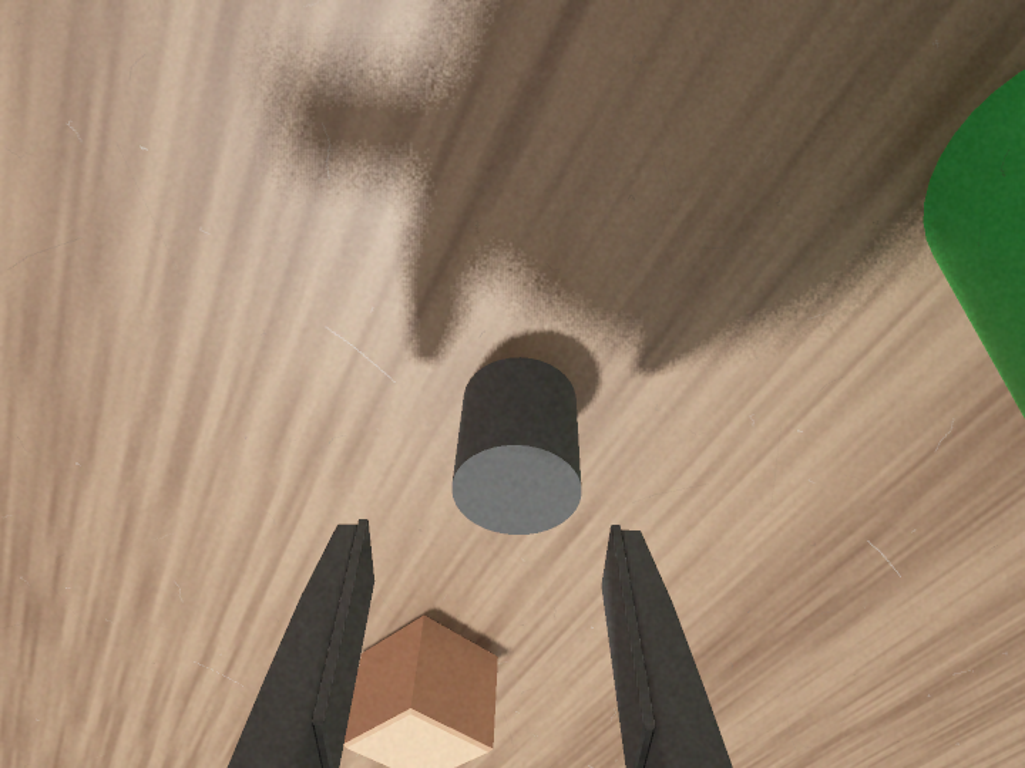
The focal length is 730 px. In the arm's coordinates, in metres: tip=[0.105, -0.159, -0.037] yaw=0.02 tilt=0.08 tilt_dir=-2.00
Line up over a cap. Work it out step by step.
Cap: at (517, 448)
Spot straight below the gripper: (494, 471)
Gap right in the image ≈ 0.005 m
Gap up in the image ≈ 0.007 m
Image right, in the arm's axes = (cos(yaw), sin(yaw)) = (cos(0.02), sin(0.02)) = (1.000, 0.020)
Image up, in the arm's axes = (-sin(yaw), cos(yaw)) = (-0.020, 1.000)
Move = gap right × image right + gap up × image up = 0.005 × (1.000, 0.020) + 0.007 × (-0.020, 1.000) = (0.005, 0.007) m
Target = tip + move = (0.105, -0.159) + (0.005, 0.007) = (0.110, -0.152) m
Distance to move = √(0.005² + 0.007²) = 0.009 m
Lined up to begin with (within 0.02 m)? 0.009 < 0.02, so yes
